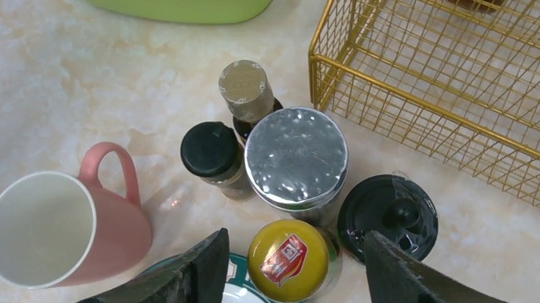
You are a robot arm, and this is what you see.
Input: Which of the basket at 493,82 and the pink mug is closer to the fingertips?
Output: the pink mug
Input: Depth reading at the yellow-lidded jar? Use cm.
Output: 13.1 centimetres
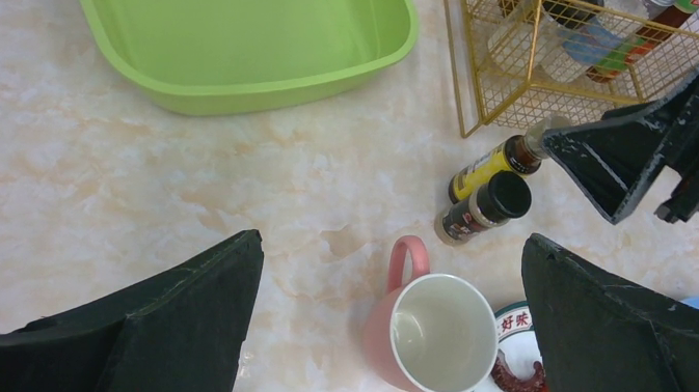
Input: Depth reading at the mug? Use cm.
Output: 37.5 centimetres
